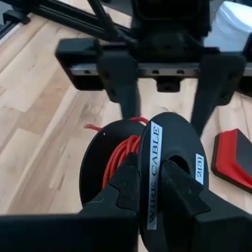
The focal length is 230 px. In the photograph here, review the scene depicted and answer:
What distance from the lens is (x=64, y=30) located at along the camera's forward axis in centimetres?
59.0

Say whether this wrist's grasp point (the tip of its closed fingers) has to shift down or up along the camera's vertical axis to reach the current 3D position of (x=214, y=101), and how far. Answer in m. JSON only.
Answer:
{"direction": "up", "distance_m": 0.036}

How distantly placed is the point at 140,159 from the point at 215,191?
38.7cm

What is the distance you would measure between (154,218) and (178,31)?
0.14 m

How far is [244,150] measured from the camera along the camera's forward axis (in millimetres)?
457

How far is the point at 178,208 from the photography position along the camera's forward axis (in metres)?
0.07

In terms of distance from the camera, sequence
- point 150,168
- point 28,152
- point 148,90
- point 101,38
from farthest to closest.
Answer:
point 101,38, point 148,90, point 28,152, point 150,168

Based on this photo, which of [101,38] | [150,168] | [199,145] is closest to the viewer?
[150,168]

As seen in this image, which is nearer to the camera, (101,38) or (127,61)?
(127,61)

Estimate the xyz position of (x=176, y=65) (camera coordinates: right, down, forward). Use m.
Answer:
(0.040, -0.048, 0.181)

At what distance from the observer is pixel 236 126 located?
0.56 m

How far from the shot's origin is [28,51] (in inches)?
19.85

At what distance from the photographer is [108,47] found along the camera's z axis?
0.590ft

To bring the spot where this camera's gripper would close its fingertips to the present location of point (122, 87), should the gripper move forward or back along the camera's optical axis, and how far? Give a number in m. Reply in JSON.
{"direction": "forward", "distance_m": 0.063}

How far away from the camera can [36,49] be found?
0.52m

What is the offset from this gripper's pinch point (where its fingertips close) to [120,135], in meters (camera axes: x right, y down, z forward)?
(-0.014, -0.013, 0.031)

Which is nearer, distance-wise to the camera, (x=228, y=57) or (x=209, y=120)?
(x=228, y=57)

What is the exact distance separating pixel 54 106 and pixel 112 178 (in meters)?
0.39

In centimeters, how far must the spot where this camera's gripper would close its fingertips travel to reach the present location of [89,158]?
4.2

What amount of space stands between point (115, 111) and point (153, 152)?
1.243 feet

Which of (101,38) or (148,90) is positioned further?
(101,38)

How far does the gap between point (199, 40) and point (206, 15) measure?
0.058 feet

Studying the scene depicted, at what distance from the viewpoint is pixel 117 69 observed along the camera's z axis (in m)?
0.17

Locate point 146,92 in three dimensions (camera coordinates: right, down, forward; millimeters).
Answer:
(49, -81, 539)

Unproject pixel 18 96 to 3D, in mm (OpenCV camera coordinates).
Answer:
(-202, -54, 424)

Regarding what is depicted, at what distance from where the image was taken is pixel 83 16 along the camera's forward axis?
62.0cm

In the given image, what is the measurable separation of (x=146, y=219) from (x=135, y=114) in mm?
90
